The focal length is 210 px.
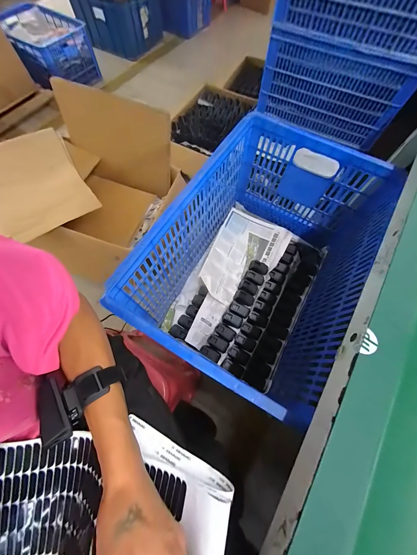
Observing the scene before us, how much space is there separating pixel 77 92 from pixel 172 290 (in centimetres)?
81.4

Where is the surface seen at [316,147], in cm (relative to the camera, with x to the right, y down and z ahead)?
(30.4, -36.7, 60.2)

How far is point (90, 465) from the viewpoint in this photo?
11.62 inches

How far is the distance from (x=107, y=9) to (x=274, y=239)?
7.204 ft

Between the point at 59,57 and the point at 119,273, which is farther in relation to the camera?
the point at 59,57

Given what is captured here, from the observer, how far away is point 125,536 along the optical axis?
185 mm

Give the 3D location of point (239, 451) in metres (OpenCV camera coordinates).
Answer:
(0.120, 0.671, 0.821)

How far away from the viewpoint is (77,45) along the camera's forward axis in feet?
4.74

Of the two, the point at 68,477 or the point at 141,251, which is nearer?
the point at 68,477

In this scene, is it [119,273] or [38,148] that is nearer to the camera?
[119,273]

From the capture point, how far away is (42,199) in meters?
0.84

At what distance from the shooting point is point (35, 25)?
4.985 ft

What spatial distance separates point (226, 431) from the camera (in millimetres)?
866

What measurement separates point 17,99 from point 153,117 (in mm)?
1296

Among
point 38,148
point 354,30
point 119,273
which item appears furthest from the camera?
point 38,148

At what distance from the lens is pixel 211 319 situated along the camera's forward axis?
0.73 meters

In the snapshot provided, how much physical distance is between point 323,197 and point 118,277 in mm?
679

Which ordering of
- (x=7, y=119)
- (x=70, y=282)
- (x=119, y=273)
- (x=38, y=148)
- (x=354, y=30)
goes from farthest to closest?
1. (x=7, y=119)
2. (x=38, y=148)
3. (x=354, y=30)
4. (x=119, y=273)
5. (x=70, y=282)

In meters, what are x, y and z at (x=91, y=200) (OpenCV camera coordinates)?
(-0.473, -0.314, 0.865)

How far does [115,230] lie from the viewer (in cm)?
104.9

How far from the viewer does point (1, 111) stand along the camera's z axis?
4.446ft

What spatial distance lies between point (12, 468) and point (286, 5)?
1367mm

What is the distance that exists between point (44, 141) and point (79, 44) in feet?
3.57
